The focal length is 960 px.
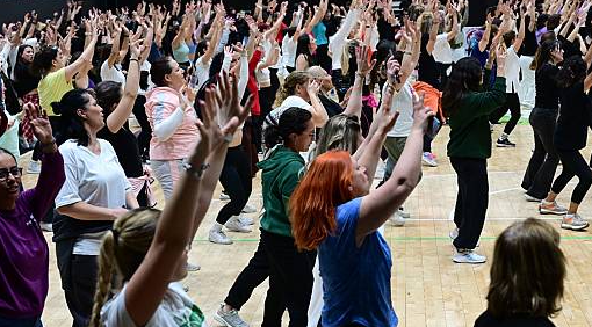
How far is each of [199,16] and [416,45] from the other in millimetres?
10222

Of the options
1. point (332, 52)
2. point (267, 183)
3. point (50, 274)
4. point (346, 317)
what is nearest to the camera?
point (346, 317)

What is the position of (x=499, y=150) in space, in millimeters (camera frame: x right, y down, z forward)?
(2581, -169, 12176)

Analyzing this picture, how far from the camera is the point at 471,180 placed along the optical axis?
7.41 metres

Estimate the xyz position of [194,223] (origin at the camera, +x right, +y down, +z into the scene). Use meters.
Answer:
(-0.30, 0.18, 2.83)

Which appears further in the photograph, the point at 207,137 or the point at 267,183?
the point at 267,183

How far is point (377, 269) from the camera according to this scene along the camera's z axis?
373 centimetres

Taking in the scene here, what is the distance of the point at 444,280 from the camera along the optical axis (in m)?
7.15

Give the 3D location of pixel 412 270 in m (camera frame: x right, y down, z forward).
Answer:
(0.90, 0.83, 7.42)

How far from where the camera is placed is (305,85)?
6.65 m

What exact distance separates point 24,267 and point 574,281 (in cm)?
441

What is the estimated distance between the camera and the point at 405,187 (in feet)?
10.8

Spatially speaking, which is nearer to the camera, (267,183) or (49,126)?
(49,126)

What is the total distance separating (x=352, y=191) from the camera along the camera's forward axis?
3691mm

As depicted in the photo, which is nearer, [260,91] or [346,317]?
[346,317]

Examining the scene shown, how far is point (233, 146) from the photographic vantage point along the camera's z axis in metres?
7.79

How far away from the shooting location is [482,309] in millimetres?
6451

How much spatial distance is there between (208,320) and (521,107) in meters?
9.74

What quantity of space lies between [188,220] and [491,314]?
1.02m

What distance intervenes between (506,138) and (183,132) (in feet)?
20.9

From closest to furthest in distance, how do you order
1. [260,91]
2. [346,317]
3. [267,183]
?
[346,317], [267,183], [260,91]

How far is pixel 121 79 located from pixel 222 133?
708 centimetres

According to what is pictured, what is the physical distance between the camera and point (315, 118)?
21.2 ft
